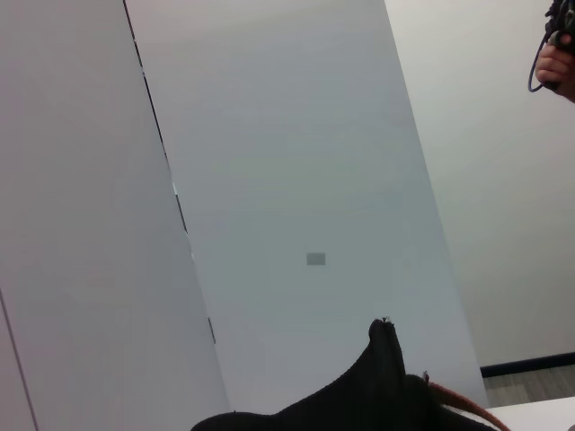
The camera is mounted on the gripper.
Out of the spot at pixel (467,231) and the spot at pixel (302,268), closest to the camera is the spot at pixel (302,268).
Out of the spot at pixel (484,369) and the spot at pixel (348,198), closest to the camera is the spot at pixel (348,198).
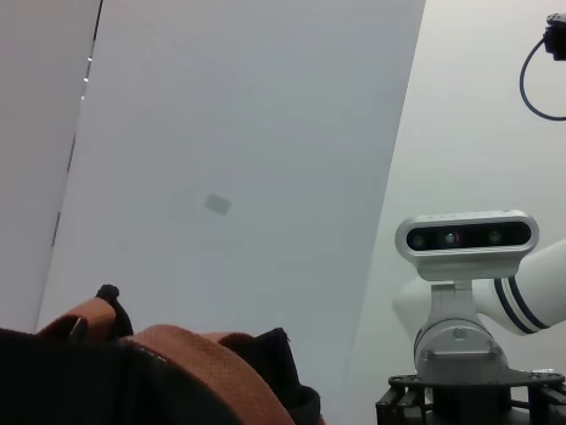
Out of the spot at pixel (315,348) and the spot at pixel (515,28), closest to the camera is the spot at pixel (315,348).
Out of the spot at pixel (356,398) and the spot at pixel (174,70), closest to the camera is the spot at pixel (174,70).
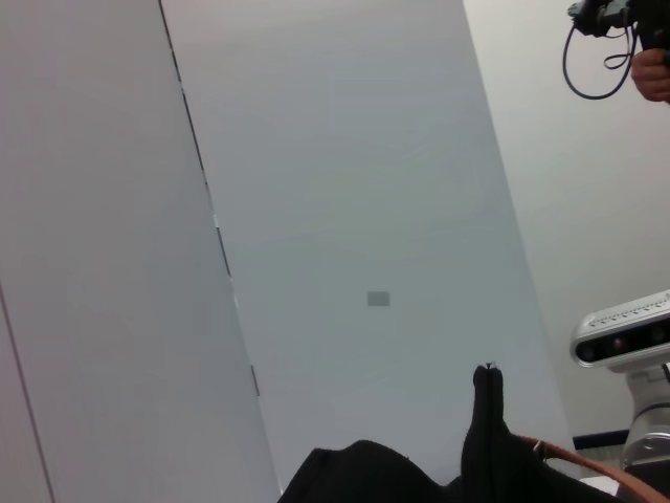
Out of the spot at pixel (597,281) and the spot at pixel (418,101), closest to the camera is the spot at pixel (418,101).
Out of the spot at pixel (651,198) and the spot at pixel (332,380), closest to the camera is the spot at pixel (332,380).
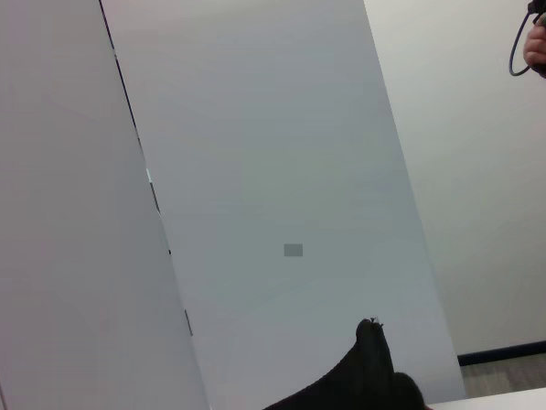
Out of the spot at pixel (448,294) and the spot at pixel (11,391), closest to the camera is the spot at pixel (11,391).
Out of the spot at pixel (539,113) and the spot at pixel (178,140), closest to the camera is the spot at pixel (178,140).
